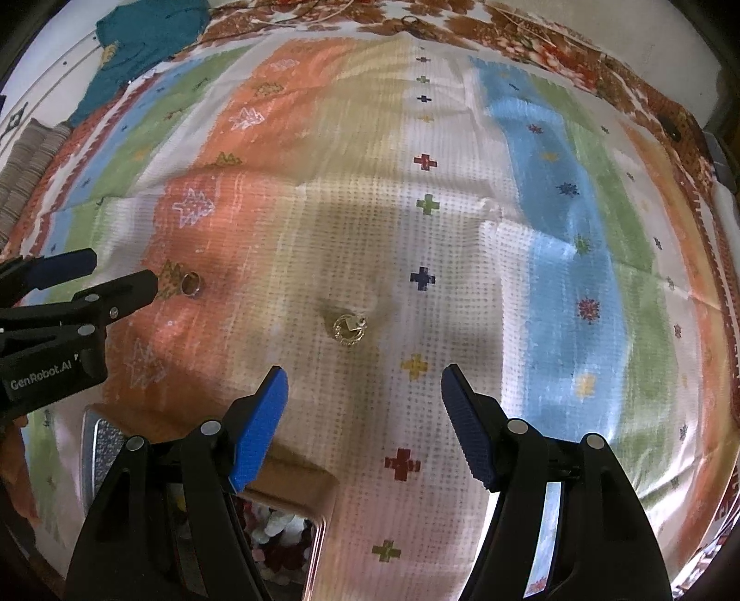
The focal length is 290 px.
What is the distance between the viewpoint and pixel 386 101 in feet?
0.816

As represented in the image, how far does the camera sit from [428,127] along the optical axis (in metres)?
0.233

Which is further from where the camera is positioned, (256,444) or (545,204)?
(545,204)

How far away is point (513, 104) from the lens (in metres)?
0.266

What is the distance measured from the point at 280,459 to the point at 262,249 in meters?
0.143

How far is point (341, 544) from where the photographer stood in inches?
4.79

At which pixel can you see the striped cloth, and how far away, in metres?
(555, 194), 0.207 metres

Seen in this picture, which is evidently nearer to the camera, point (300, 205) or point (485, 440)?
point (485, 440)

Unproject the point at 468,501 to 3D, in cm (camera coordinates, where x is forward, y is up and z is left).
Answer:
(12.7, -11.4, -5.7)

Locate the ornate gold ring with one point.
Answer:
(349, 329)

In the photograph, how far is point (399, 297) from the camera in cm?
17.9

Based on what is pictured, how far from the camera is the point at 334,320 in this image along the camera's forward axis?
0.175 metres

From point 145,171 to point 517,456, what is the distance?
0.375 m

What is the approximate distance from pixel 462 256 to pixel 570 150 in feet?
0.800

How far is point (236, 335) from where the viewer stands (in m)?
0.171

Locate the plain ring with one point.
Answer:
[190,283]

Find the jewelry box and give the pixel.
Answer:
(296, 476)

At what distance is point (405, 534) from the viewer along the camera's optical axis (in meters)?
0.122

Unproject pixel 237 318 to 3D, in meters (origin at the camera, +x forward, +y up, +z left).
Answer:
(0.175, -0.011, 0.087)

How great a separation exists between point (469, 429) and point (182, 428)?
166 millimetres
